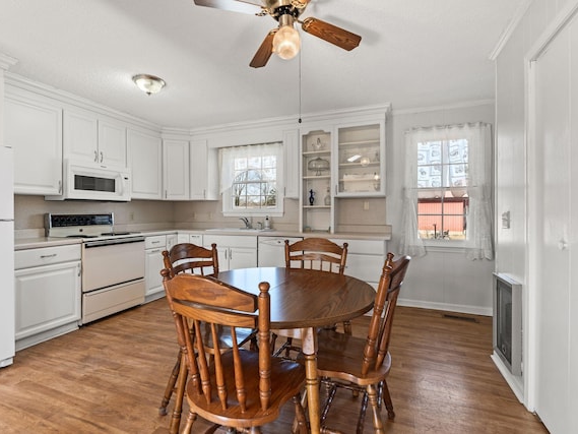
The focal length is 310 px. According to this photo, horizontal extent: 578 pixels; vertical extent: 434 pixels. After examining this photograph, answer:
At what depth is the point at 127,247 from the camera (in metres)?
3.66

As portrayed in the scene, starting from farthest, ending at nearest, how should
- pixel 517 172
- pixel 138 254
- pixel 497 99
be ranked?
1. pixel 138 254
2. pixel 497 99
3. pixel 517 172

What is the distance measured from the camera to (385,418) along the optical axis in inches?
70.2

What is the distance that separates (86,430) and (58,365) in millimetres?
998

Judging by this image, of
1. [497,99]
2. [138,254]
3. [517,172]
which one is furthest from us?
[138,254]

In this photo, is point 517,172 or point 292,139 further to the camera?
point 292,139

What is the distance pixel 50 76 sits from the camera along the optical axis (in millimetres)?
2922

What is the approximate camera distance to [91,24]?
2126 millimetres

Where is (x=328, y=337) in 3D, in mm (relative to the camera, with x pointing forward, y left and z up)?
(1751, -221, -675)

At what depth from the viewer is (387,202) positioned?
4.00m

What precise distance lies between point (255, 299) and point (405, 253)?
3.22 m

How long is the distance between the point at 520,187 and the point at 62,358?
3588mm

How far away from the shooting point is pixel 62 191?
333 centimetres

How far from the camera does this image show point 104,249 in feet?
11.1

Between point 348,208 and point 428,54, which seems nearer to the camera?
point 428,54

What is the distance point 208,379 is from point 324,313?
1.67 ft

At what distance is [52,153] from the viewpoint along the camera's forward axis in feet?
10.6

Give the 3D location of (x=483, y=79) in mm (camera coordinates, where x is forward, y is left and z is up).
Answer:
(3023, -1864, 1318)

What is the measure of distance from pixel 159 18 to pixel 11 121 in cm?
197

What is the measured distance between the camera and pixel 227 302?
1036 mm

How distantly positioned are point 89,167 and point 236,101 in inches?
72.0

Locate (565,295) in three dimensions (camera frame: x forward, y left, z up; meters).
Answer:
(1.53, -1.34, -0.38)

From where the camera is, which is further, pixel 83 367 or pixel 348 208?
pixel 348 208
